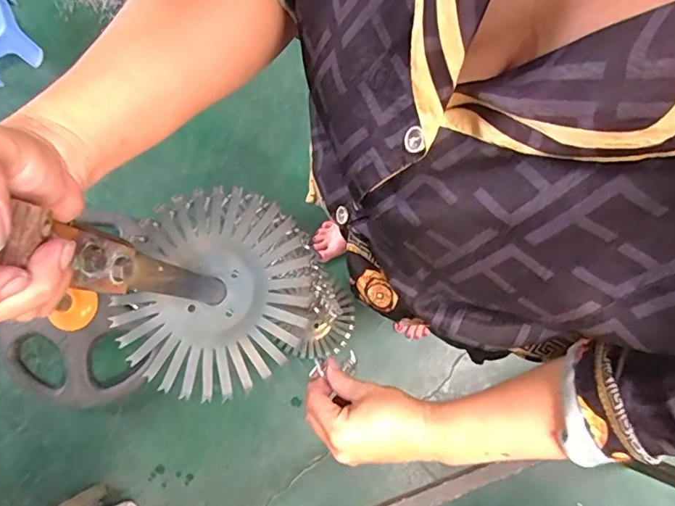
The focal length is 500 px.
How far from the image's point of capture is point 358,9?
25.0 centimetres

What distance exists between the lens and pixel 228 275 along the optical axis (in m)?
0.515

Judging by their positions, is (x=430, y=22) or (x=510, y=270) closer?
(x=430, y=22)

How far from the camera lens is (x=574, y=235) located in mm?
233

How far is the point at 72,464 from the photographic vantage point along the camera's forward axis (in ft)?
3.953

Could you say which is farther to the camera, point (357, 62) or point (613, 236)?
point (357, 62)

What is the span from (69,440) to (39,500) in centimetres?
15.0

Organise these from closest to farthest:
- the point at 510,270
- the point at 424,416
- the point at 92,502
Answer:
the point at 510,270 < the point at 424,416 < the point at 92,502

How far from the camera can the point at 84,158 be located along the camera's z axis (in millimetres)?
255

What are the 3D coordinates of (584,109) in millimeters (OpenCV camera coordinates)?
(89, -52, 187)

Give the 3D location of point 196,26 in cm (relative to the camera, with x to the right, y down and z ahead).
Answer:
(-8.0, -12.7, 27.9)

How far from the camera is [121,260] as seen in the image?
0.302 meters

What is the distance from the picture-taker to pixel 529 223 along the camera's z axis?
241 millimetres

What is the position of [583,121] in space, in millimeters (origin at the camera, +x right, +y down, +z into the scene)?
(90, -48, 189)

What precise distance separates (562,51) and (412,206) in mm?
105

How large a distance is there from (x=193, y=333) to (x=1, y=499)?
1.078m

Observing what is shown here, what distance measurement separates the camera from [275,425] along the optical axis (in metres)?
1.267

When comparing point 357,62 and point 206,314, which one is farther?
point 206,314

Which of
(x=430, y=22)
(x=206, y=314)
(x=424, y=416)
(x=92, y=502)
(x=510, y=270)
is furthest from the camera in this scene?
(x=92, y=502)

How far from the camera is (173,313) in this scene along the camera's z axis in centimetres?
50.1

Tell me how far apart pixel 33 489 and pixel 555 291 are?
4.500 feet

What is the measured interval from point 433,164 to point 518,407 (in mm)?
210

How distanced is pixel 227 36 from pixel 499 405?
1.034ft
